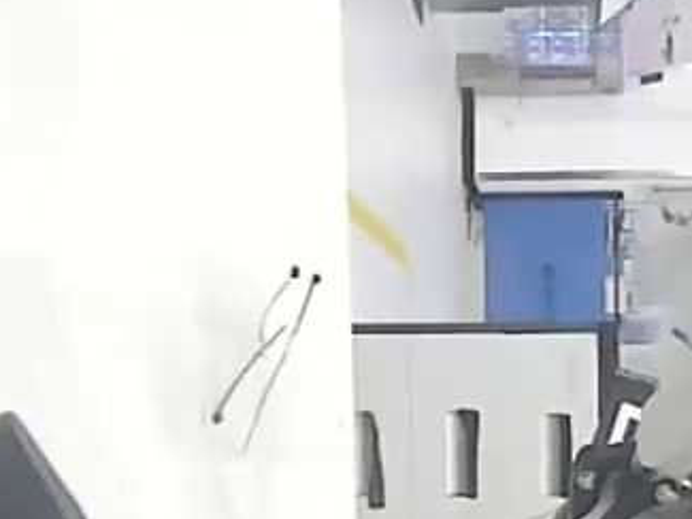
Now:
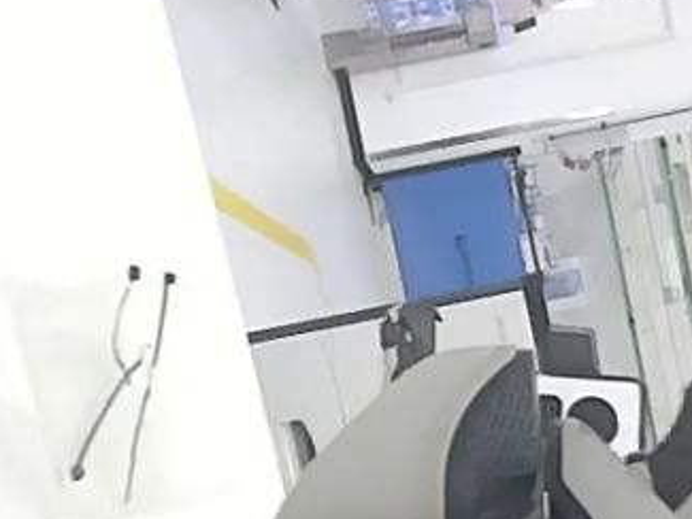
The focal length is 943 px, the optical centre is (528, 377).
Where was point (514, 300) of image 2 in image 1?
[588, 339]
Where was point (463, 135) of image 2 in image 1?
[571, 171]
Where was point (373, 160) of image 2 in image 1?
[481, 179]
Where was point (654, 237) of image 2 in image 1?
out of view
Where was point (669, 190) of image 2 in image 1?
out of view
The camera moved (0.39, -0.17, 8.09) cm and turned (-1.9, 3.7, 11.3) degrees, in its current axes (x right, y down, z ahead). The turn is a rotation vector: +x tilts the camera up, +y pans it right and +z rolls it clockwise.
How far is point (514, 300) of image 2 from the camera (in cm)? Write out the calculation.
In image 1: (588, 339)
Lens distortion: small
With the camera's turn undone = (588, 339) rotated by (1.9, -3.7, -11.3) degrees = (516, 303)
Parallax in y = 303 - 300 = 3 px, too small to triangulate
Depth by eye ~ 107.3 cm
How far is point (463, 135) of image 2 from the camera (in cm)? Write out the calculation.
In image 1: (571, 171)
Lens distortion: small
With the camera's turn undone = (571, 171) rotated by (1.9, -3.7, -11.3) degrees = (466, 140)
Parallax in y = 140 - 135 = 5 px, too small to triangulate
Depth by eye ~ 323.0 cm
